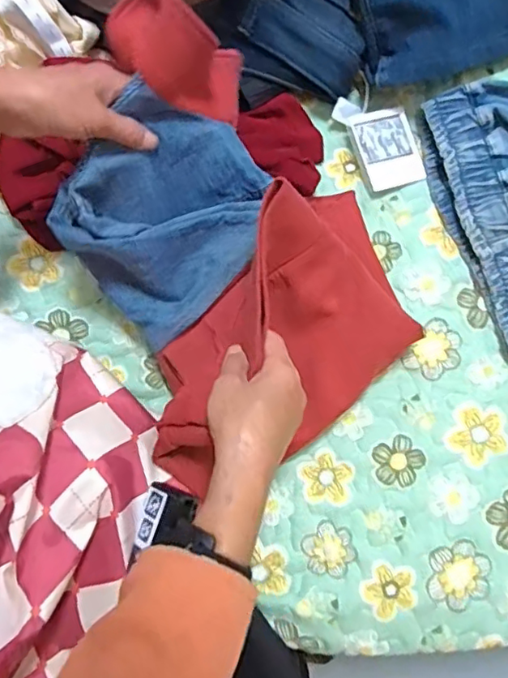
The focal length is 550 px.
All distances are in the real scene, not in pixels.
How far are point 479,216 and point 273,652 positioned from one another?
428mm

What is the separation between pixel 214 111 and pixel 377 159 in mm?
176

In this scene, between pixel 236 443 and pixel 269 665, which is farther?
pixel 269 665

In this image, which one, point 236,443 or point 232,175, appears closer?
point 236,443

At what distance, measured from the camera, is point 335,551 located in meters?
0.51

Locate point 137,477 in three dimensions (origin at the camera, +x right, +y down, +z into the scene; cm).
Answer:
(-9.0, 10.3, 43.2)

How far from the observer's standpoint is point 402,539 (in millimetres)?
507

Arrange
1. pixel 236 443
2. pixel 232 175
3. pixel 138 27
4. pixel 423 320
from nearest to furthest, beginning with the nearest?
1. pixel 236 443
2. pixel 138 27
3. pixel 232 175
4. pixel 423 320

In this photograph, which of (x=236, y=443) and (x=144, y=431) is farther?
(x=144, y=431)

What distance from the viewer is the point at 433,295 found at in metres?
0.53

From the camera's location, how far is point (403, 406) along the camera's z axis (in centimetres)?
52.4

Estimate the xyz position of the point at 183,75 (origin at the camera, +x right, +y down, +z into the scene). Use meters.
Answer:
(-0.054, -0.200, 0.395)

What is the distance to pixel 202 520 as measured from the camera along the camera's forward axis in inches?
13.48

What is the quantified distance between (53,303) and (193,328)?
0.15 metres

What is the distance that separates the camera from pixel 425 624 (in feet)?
1.67

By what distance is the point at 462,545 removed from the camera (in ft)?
1.68

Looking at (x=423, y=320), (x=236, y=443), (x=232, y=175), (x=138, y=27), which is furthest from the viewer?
(x=423, y=320)

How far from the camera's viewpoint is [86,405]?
44.0 centimetres

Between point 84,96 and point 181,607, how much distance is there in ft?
1.08

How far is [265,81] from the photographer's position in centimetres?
52.3

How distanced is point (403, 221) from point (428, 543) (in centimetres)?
29.1

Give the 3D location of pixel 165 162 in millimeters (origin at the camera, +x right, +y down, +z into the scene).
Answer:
(-73, -145, 436)

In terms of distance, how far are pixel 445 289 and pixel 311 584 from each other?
0.949 ft
